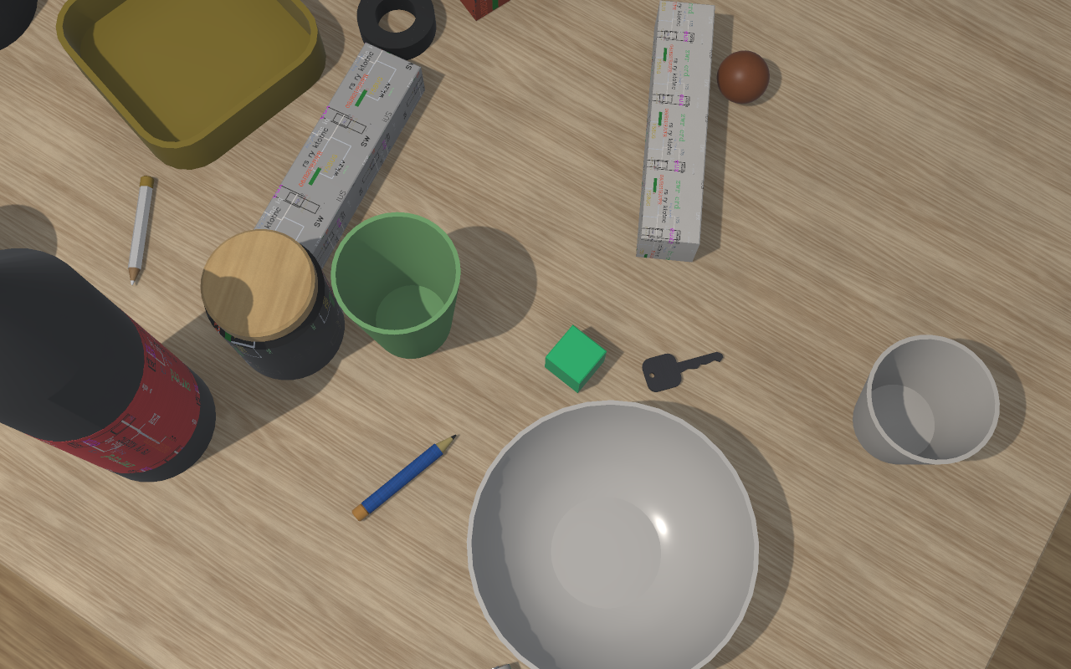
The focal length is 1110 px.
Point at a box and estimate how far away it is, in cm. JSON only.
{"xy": [676, 132], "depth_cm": 81.4}
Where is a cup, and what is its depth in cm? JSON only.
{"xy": [926, 403], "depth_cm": 79.6}
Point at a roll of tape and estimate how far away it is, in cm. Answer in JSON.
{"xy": [404, 39], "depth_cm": 85.7}
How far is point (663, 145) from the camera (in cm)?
81.1
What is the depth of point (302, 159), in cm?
80.9
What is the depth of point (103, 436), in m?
0.644
